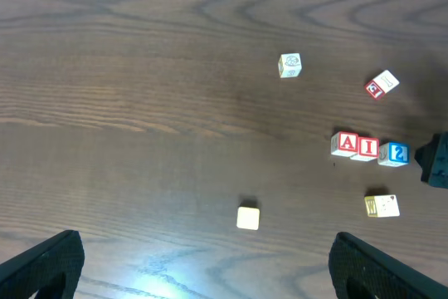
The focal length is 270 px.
How far left or right should I steer the arm to line up with the red-and-white block located at <368, 144>?
A) left: 249 mm B) right: 249 mm
Answer: B)
how far r the fingers from the pale block located at <381, 204>
A) 180 mm B) 83 mm C) 389 mm
Answer: C)
